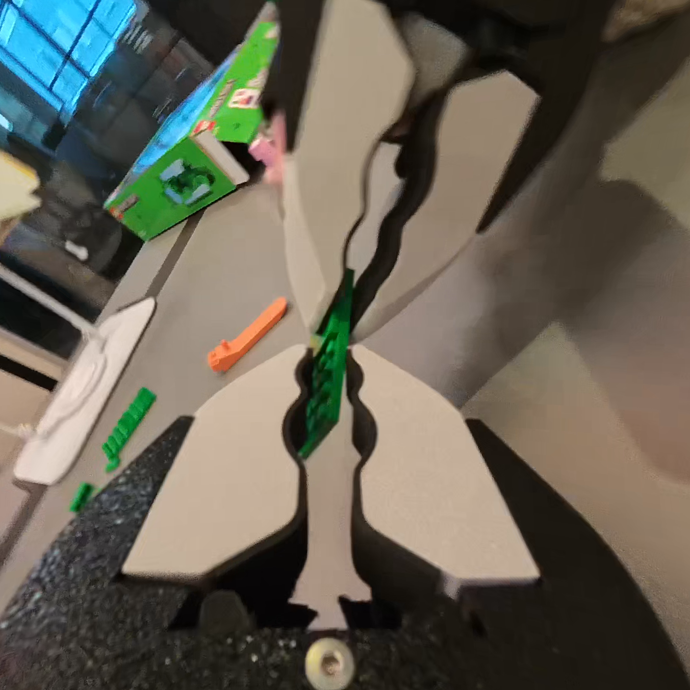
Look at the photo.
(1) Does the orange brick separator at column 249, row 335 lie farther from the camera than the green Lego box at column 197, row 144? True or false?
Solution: False
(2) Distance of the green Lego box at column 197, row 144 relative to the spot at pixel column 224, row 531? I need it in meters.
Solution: Just about 0.489 m.
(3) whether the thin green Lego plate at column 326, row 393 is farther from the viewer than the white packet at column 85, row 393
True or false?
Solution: False
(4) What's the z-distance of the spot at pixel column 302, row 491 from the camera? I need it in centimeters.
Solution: Roughly 7.4 cm from the viewpoint.
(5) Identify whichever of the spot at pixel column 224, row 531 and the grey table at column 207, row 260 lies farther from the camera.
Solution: My answer is the grey table at column 207, row 260.
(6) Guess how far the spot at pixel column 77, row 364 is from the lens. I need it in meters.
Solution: I'd say 0.527 m.
